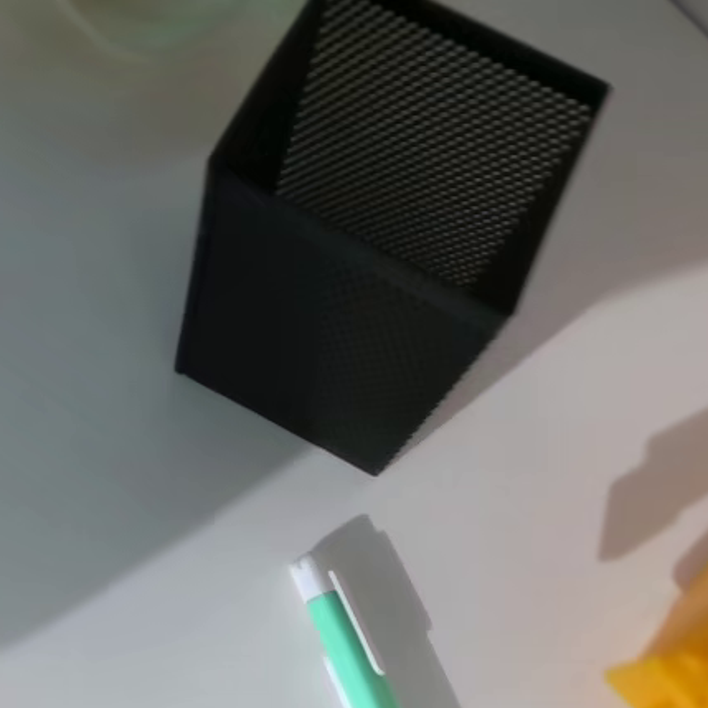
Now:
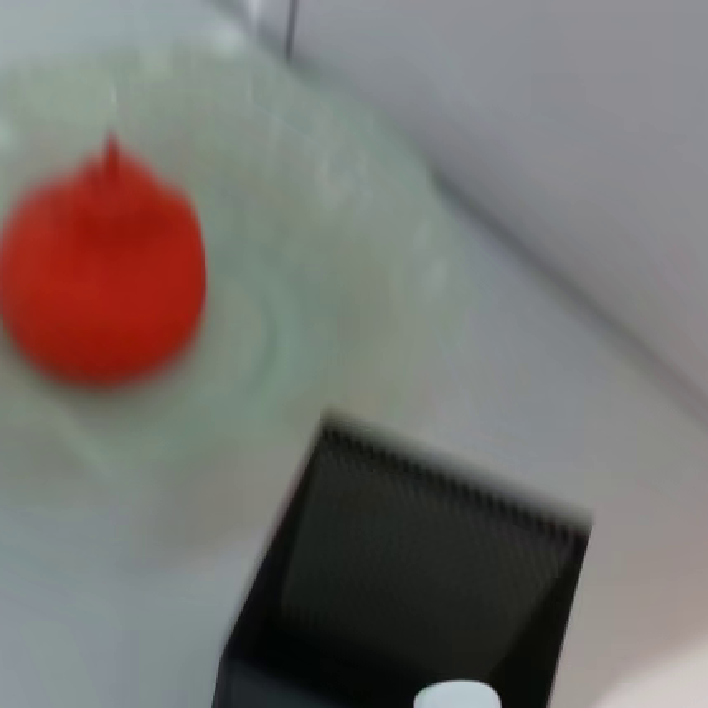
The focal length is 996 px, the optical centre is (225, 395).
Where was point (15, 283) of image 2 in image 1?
out of view
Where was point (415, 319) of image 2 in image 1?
out of view
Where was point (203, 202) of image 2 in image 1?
out of view
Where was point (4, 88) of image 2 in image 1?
out of view
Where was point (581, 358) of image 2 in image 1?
out of view
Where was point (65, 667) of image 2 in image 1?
[62, 209]
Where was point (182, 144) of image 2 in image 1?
out of view
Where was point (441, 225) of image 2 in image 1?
out of view
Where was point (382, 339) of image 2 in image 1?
out of view
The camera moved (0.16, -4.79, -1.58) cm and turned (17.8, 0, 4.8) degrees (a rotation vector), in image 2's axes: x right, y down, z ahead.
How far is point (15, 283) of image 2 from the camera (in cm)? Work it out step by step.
In image 1: out of view, so can't triangulate
Estimated depth ≈ 39.7 cm
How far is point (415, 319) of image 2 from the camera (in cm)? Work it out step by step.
In image 1: out of view, so can't triangulate
Estimated depth ≈ 45.8 cm
